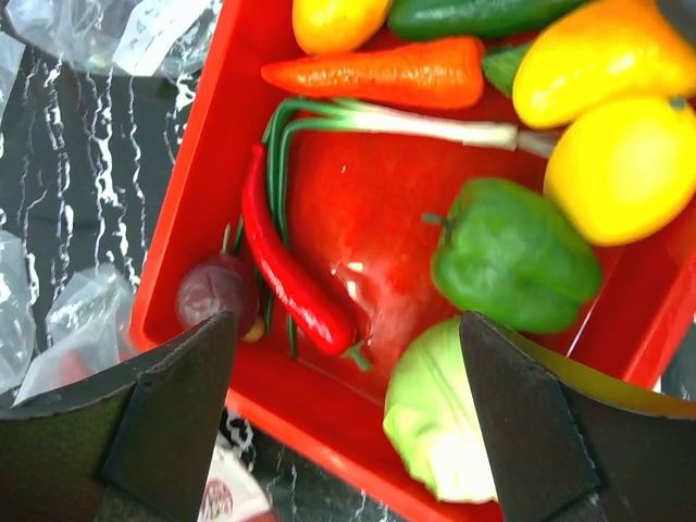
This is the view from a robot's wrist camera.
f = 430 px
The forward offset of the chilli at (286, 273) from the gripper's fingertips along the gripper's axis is 0.103 metres.
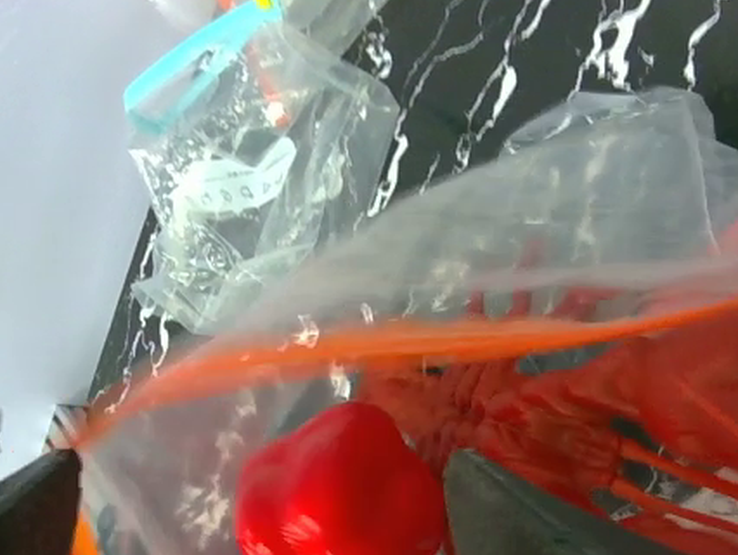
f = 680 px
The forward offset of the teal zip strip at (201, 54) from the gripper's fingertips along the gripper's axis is 0.356 metres.
